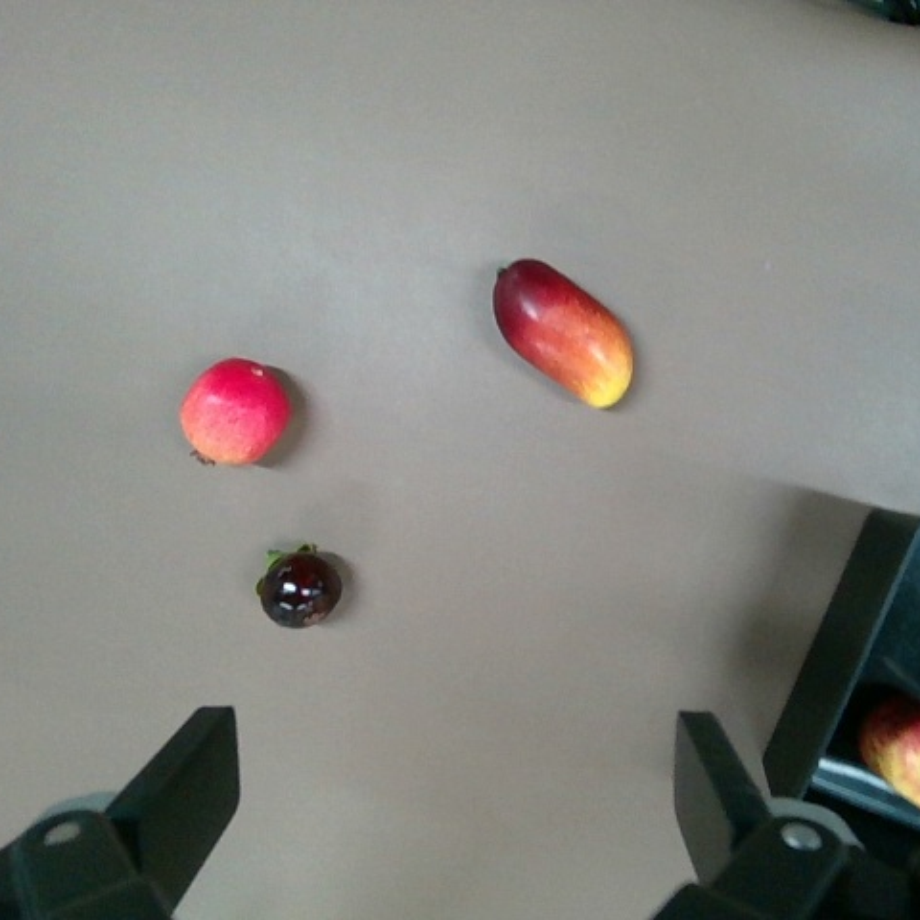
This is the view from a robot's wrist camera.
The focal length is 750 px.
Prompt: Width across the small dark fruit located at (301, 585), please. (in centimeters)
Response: Approximately 6.1 centimeters.

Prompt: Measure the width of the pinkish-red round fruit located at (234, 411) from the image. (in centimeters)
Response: About 8.3 centimeters across.

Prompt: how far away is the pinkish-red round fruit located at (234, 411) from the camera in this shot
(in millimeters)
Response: The camera is 528 millimeters from the pinkish-red round fruit located at (234, 411).

